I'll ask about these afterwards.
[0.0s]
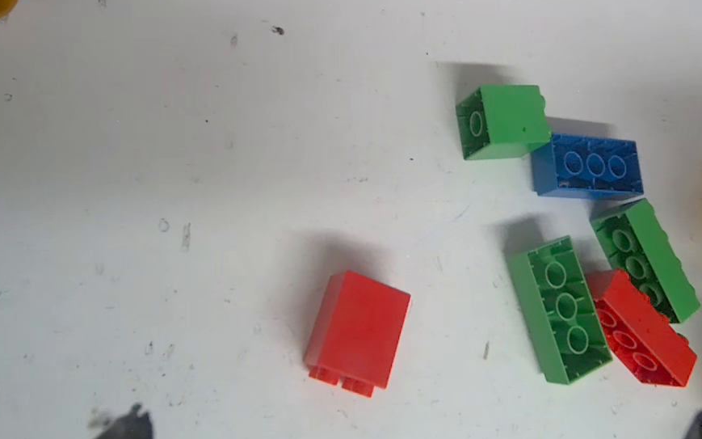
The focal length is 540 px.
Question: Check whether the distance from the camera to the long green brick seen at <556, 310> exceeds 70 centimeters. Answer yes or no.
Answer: No

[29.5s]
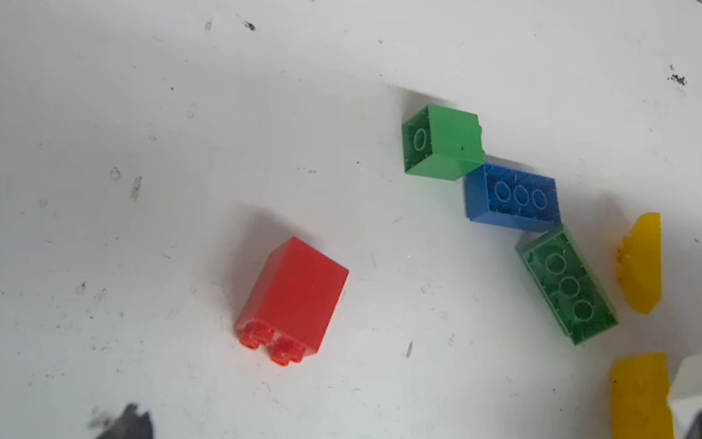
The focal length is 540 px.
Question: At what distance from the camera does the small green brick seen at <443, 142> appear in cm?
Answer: About 31.3 centimeters

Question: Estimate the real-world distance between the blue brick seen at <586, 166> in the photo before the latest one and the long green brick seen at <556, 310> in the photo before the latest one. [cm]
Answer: About 8.0 centimeters

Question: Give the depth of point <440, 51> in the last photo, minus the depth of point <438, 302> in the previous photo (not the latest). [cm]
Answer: 9.0 centimeters

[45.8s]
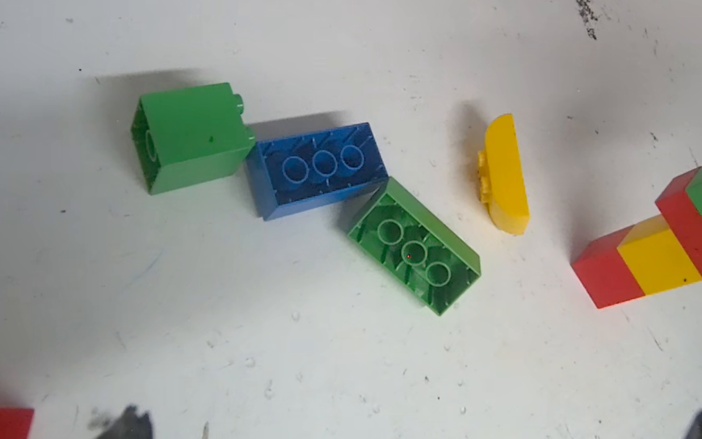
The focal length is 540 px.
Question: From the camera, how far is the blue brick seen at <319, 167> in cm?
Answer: About 28.1 centimeters

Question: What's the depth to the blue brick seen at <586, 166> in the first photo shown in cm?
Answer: About 30.2 centimeters

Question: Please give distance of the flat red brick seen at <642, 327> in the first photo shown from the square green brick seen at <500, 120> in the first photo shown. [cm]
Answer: About 12.7 centimeters

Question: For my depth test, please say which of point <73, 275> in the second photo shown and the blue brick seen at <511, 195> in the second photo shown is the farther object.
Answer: The blue brick seen at <511, 195> in the second photo shown

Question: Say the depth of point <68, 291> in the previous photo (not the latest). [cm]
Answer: About 24.3 centimeters

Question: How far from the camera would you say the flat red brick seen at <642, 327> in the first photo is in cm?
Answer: About 28.2 centimeters

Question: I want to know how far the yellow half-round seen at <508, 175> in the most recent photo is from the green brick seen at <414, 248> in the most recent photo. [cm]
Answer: About 7.7 centimeters

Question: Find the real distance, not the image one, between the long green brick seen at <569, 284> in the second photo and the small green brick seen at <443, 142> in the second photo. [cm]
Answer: About 12.2 centimeters

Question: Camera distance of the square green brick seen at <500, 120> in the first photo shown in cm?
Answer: About 28.0 centimeters

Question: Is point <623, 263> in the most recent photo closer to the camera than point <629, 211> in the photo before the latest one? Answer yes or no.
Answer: Yes

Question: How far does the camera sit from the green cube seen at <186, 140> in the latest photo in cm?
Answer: About 23.4 centimeters

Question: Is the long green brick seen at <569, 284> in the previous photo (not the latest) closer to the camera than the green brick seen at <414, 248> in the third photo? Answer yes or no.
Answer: No

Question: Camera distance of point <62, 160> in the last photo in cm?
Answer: About 24.3 centimeters

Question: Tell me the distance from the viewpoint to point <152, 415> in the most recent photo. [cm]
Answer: About 23.3 centimeters

